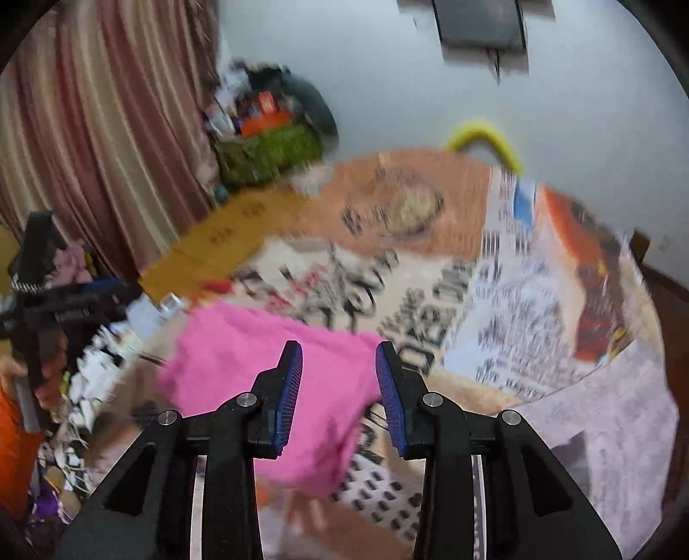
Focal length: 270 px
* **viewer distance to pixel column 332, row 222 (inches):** 21.9
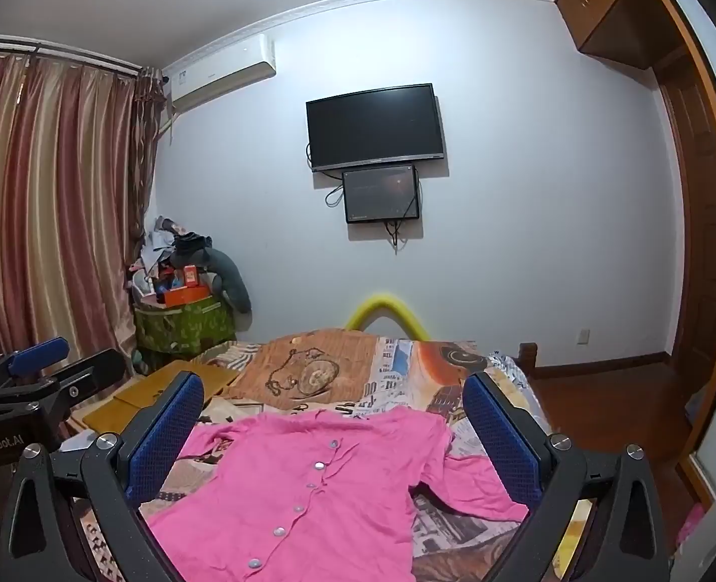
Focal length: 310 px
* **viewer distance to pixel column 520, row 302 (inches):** 61.6
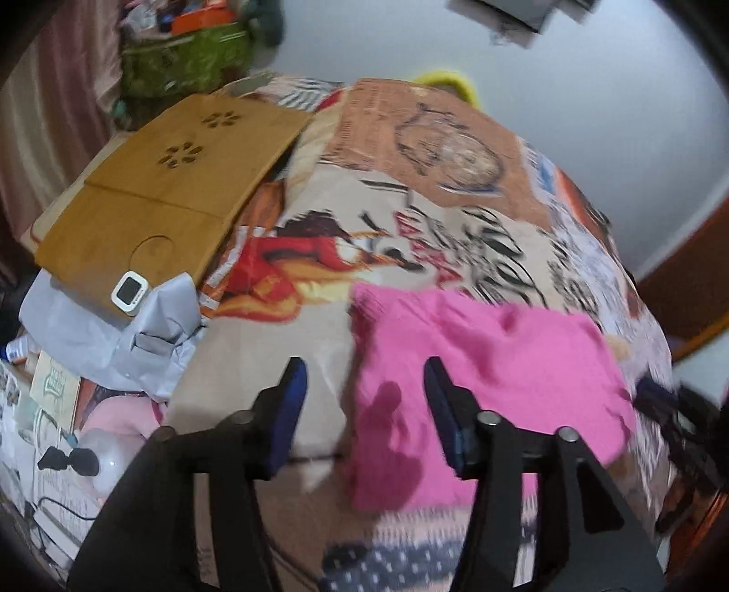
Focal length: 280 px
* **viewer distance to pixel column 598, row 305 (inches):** 11.1
